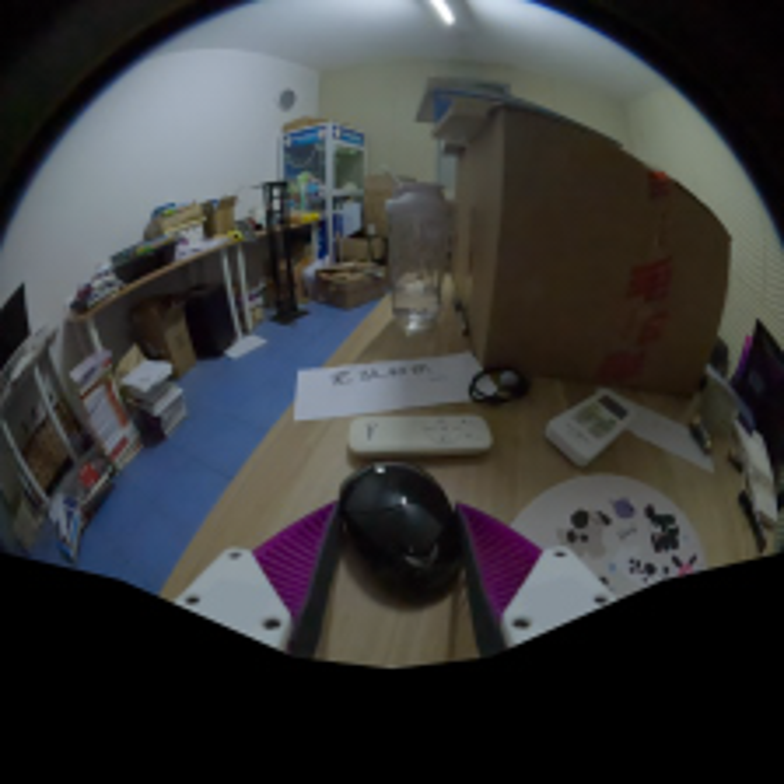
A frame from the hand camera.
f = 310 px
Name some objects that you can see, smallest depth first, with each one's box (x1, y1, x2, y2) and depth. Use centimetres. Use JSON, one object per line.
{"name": "white remote control", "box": [350, 416, 494, 458], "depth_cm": 25.1}
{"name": "white remote control", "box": [546, 388, 634, 466], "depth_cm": 25.4}
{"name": "white paper sheet", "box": [294, 354, 480, 420], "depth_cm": 32.2}
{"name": "clear plastic bottle", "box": [385, 182, 448, 336], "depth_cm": 34.7}
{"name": "book stack", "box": [122, 360, 186, 444], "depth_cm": 115.6}
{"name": "large cardboard box", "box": [130, 298, 196, 378], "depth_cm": 149.5}
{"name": "large cardboard box", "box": [203, 196, 238, 238], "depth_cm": 177.4}
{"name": "large cardboard box", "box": [315, 262, 388, 308], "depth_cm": 240.5}
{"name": "large cardboard box", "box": [340, 234, 385, 262], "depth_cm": 282.9}

